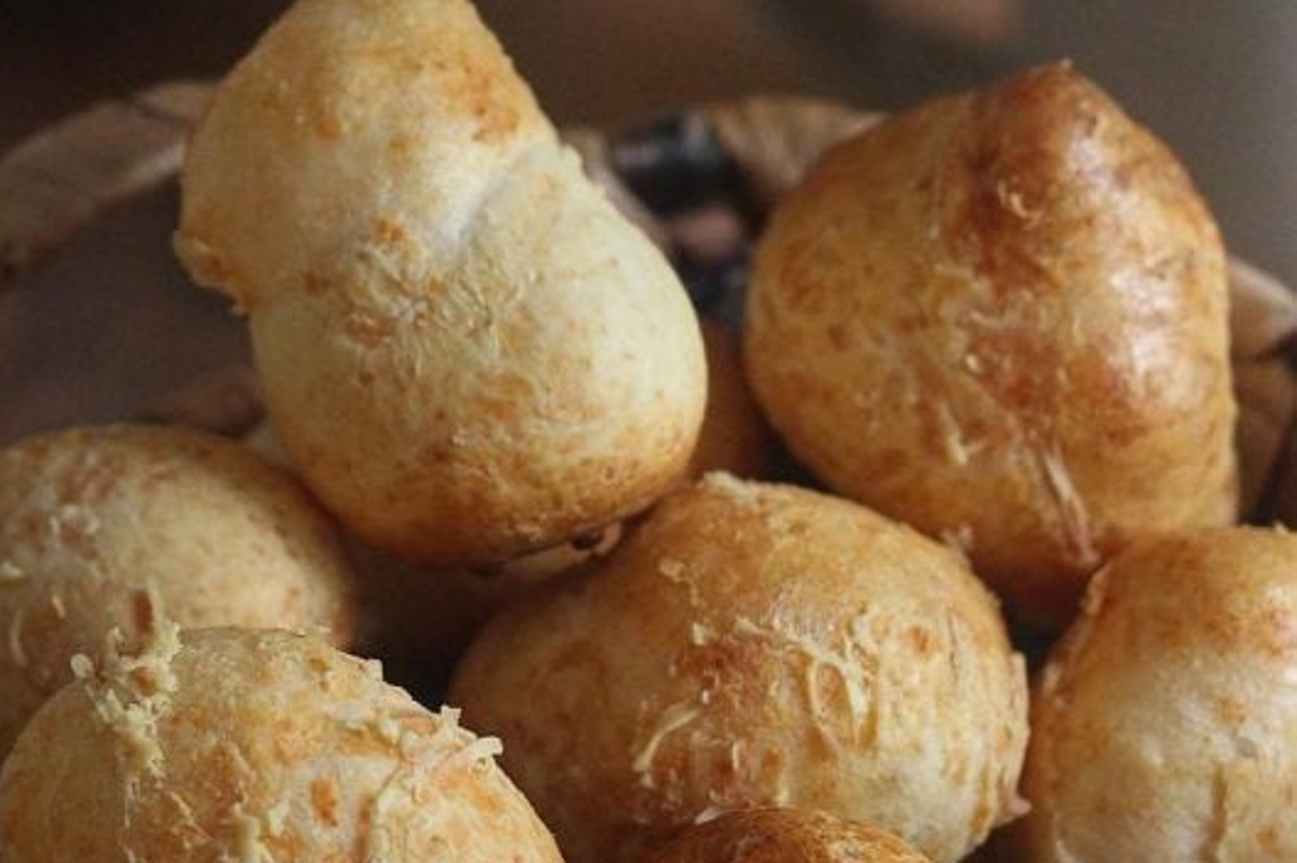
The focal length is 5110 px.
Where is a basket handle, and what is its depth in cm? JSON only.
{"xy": [8, 234], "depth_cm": 58.8}
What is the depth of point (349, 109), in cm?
52.5
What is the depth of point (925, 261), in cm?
54.3
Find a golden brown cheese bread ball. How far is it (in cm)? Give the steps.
Position in the image: (437, 278)
Edge pixels: (285, 13), (579, 533)
Apparent size = √((579 - 285)² + (533 - 13)²) = 597 px
True size ≈ 6.1 cm
Distance = focal length · true size / apparent size = 5110 · 6.1 / 597 = 52.2 cm
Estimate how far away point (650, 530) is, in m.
0.53
